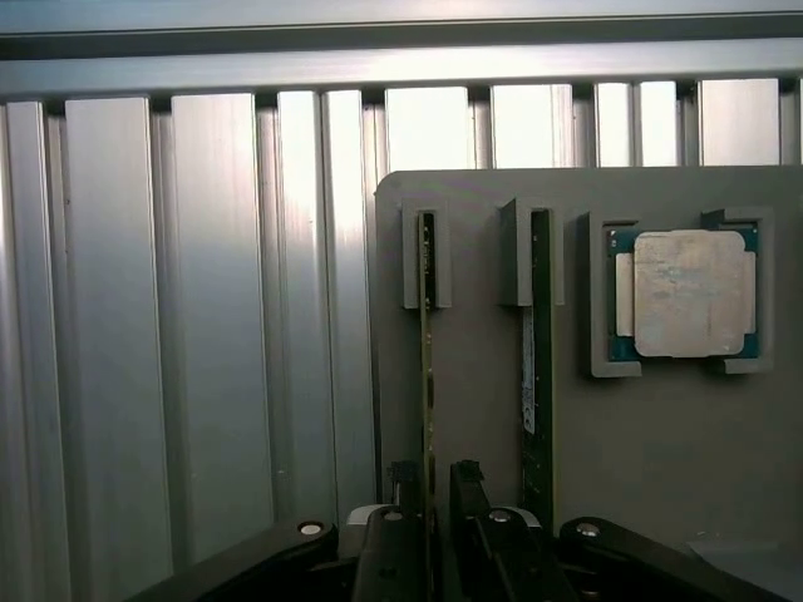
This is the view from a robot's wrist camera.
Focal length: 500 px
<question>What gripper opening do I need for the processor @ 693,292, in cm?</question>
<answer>Roughly 4.9 cm.</answer>
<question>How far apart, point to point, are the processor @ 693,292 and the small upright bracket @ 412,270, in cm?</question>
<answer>Roughly 9.6 cm.</answer>
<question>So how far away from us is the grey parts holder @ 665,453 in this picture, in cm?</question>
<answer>Roughly 18.2 cm.</answer>
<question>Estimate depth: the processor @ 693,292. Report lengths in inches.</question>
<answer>Roughly 6.6 in.</answer>
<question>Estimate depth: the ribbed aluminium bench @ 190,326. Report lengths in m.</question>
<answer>Roughly 0.186 m.</answer>
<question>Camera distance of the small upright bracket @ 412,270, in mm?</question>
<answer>Roughly 160 mm.</answer>
